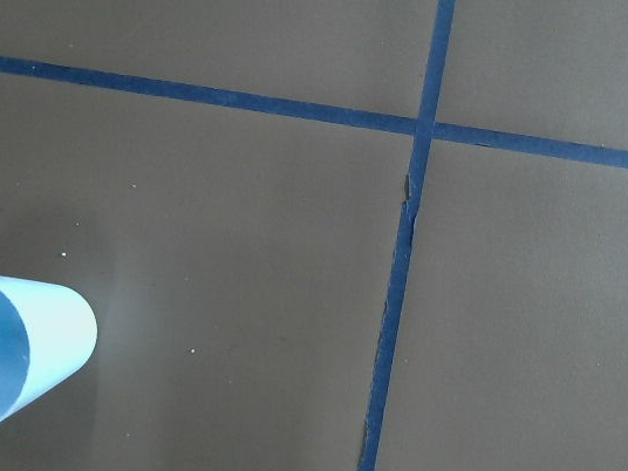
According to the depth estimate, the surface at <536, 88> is 32.0 centimetres from the camera.
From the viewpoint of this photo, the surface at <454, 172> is 32.2 centimetres away.
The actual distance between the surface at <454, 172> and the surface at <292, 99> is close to 10.8 centimetres.
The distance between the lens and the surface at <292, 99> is 33.3 centimetres.
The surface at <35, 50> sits 34.9 centimetres from the camera.
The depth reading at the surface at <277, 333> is 32.8 centimetres.
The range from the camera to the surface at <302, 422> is 32.5 centimetres.
